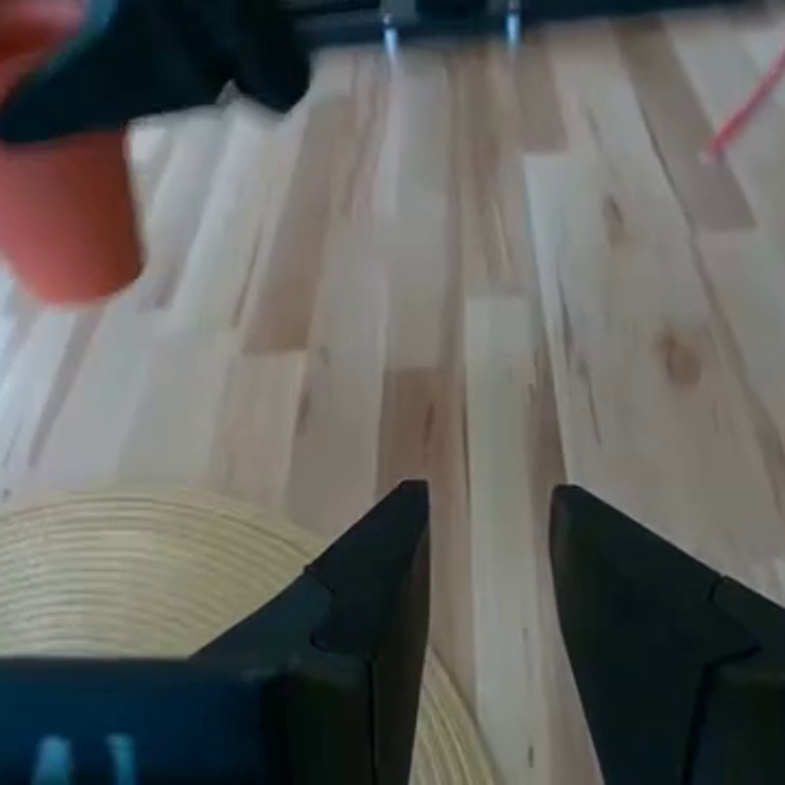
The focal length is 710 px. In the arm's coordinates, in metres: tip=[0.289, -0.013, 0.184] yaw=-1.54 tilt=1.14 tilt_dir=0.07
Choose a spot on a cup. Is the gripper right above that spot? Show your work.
Cup: pixel (53, 214)
Going straight down, the gripper lands: below the picture
Gap right in the picture ≈ -0.164 m
Gap up in the picture ≈ 0.181 m
Picture right, in the arm's axes = (cos(yaw), sin(yaw)) = (cos(-1.54), sin(-1.54)) = (0.031, -1.000)
Picture up, in the arm's axes = (-sin(yaw), cos(yaw)) = (1.000, 0.031)
Move = gap right · picture right + gap up · picture up = -0.164 · (0.031, -1.000) + 0.181 · (1.000, 0.031) = (0.176, 0.170) m
Target = tip + move = (0.289, -0.013) + (0.176, 0.170) = (0.465, 0.157) m
Distance to move = √(0.176² + 0.170²) = 0.245 m
Lined up (within 0.02 m)? 0.245 ≥ 0.02, so no
